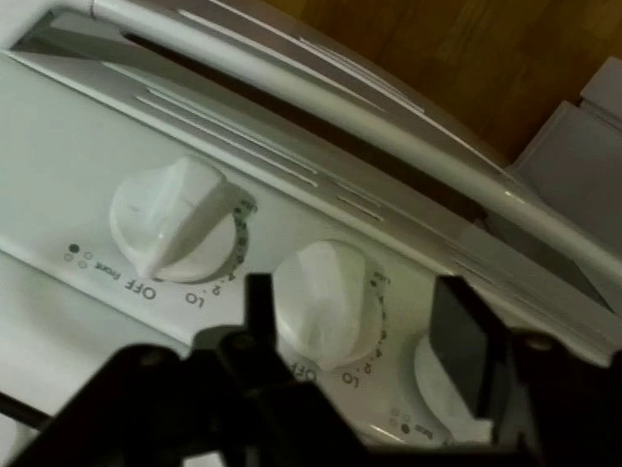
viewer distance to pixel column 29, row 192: 21.9 cm.
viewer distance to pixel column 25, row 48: 30.2 cm.
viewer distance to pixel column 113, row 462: 8.9 cm.
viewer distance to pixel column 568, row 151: 96.1 cm.
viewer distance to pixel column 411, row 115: 73.5 cm.
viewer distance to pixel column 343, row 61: 79.0 cm.
